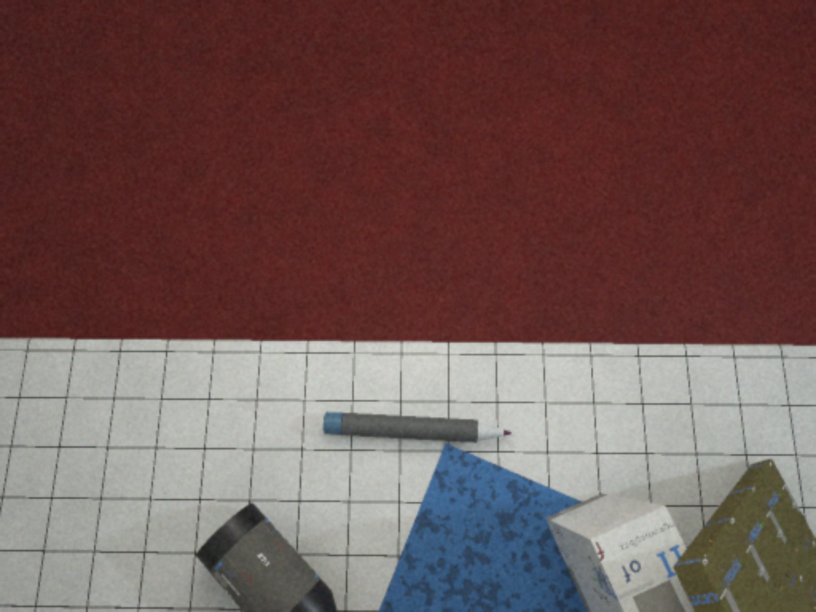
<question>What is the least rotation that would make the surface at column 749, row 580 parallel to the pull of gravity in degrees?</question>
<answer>44</answer>
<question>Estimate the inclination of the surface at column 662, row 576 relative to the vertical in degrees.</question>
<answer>90</answer>
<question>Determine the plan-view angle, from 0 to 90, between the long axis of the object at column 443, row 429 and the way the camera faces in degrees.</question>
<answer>84</answer>
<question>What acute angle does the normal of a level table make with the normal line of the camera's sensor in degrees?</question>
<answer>14</answer>
